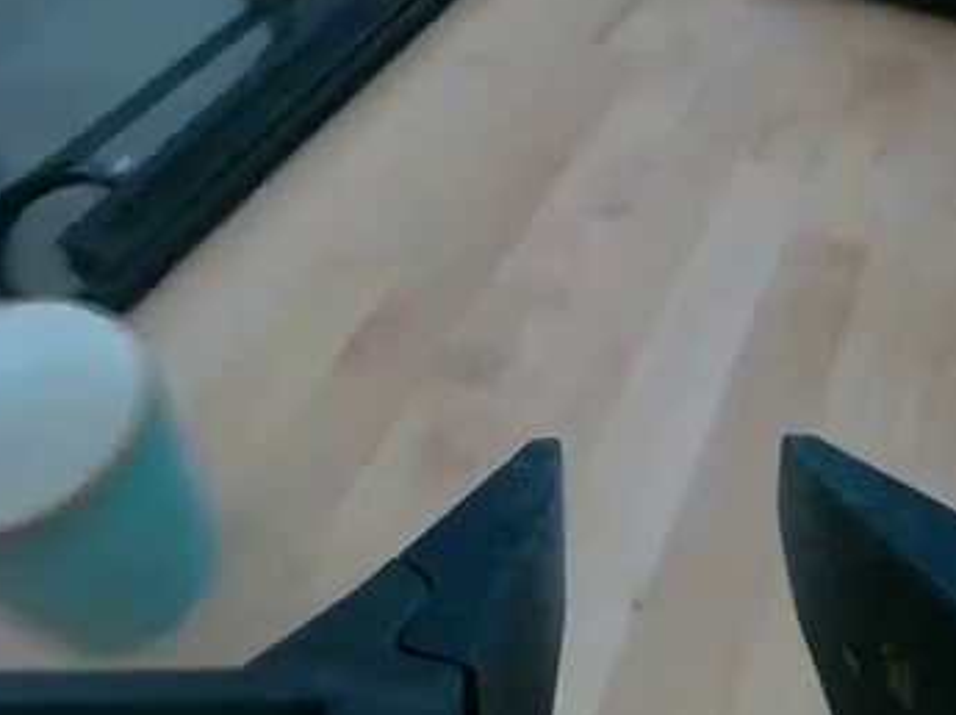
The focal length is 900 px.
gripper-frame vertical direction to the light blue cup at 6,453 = down
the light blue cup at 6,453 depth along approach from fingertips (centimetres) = 15.1
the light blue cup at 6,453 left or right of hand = left
